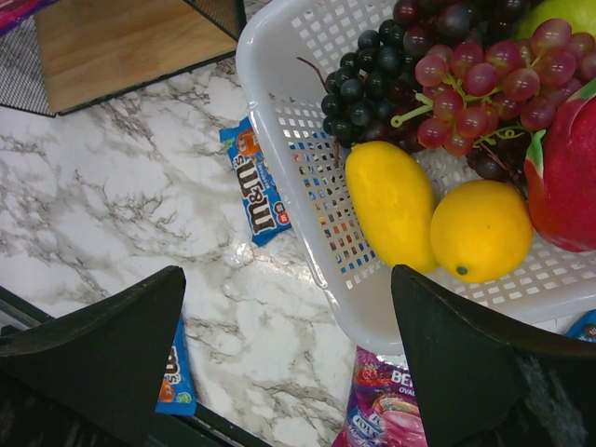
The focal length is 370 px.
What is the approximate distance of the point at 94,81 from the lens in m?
0.44

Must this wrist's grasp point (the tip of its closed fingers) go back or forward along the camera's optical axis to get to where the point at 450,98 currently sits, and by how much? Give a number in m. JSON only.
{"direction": "forward", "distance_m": 0.069}

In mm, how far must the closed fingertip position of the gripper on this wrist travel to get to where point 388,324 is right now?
142

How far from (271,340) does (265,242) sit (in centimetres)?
10.9

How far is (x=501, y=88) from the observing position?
21.6 cm

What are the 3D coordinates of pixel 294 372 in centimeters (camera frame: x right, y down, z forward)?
(-0.6, 16.0, 39.7)

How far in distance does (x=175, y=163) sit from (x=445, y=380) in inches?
15.66

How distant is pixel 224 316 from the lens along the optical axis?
42.2cm

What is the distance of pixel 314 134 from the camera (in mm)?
316

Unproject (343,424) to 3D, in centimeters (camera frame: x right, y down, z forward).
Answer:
(4.5, 20.9, 38.3)

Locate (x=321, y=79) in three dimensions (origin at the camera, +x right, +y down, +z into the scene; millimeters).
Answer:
(18, -127, 317)

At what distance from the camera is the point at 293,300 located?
390 millimetres

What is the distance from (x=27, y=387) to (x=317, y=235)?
0.21m

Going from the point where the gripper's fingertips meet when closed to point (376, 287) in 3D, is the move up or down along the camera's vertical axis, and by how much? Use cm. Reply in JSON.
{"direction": "down", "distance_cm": 3.0}

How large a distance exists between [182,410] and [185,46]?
41.7 centimetres

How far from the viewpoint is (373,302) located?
277 millimetres

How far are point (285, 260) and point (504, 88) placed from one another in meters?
0.25

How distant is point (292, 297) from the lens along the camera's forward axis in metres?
0.39

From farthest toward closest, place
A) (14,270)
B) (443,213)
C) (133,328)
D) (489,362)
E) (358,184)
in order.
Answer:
(14,270), (358,184), (443,213), (133,328), (489,362)

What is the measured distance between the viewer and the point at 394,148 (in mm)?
287

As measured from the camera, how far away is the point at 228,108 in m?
0.40

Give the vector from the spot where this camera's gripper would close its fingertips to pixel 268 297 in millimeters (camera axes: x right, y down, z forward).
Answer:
(-29, 59, 251)

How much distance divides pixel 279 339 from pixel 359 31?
0.31 metres

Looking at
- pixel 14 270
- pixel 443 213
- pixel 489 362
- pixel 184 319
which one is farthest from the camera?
pixel 14 270

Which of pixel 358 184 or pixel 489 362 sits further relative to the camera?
pixel 358 184

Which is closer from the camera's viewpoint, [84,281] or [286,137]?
[286,137]

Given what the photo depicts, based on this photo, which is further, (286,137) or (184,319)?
(184,319)
